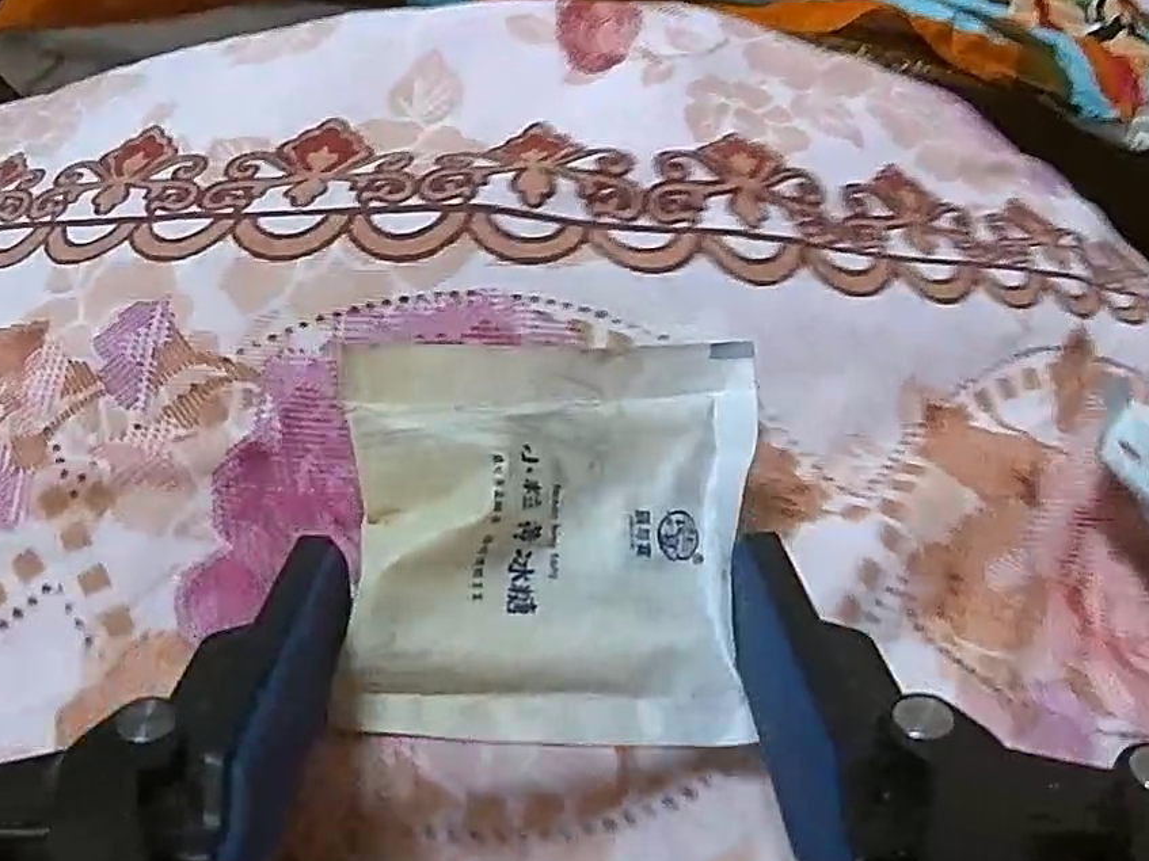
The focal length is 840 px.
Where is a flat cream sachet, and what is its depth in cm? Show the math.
Pixel: (548, 532)
Endpoints: (547, 346), (547, 743)
Size in pixels = 743 - 346 = 397 px
True size: about 5.9 cm
Distance = focal length * true size / size in pixels = 840 * 5.9 / 397 = 12.5 cm
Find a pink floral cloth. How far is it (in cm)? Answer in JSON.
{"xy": [27, 464], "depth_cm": 13.1}
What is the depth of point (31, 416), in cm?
13.7
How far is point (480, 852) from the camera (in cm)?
9.8
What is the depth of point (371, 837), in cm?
9.6
